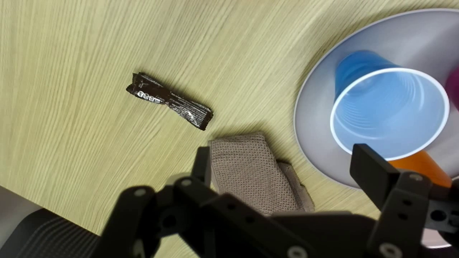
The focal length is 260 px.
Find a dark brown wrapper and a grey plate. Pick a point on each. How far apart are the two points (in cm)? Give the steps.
Dark brown wrapper: pixel (145, 88), depth ≈ 37.3 cm
Grey plate: pixel (413, 37), depth ≈ 29.8 cm
Difference across the image ≈ 33.3 cm
Depth difference = 37.3 − 29.8 = 7.5 cm
Total distance = √(difference across the image² + depth difference²) = √(33.3² + 7.5²) = 34.1 cm
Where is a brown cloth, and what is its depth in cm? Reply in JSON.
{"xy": [262, 182], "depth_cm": 41.3}
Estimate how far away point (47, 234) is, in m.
0.850
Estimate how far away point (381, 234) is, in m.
0.074
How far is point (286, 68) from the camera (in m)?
0.347
